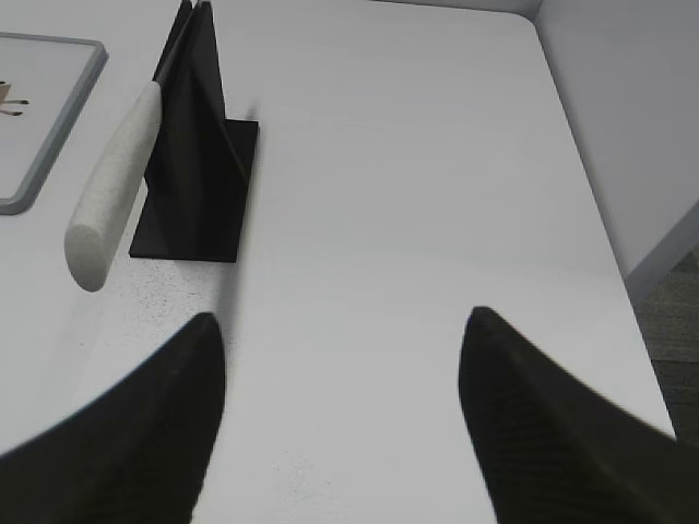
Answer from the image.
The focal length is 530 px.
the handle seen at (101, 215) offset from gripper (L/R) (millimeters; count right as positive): -107
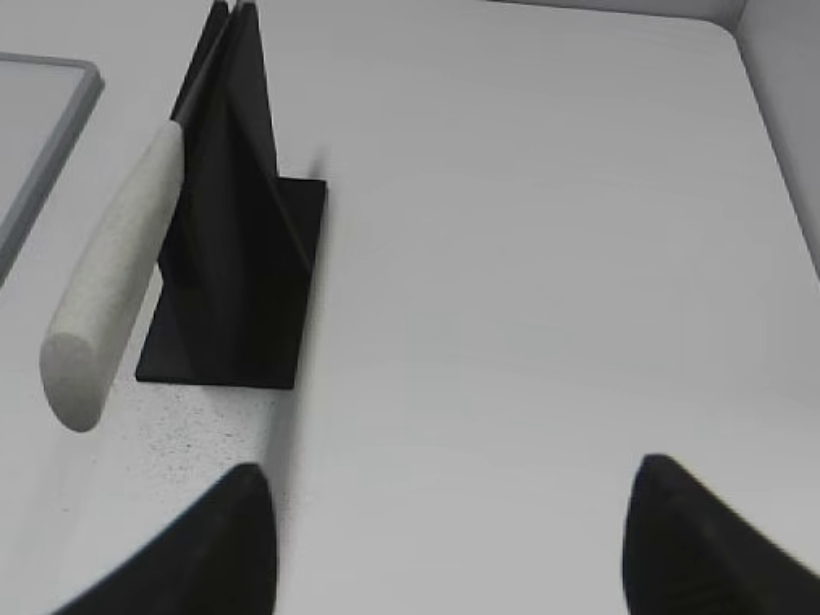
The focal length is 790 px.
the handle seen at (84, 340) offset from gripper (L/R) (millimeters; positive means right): -107
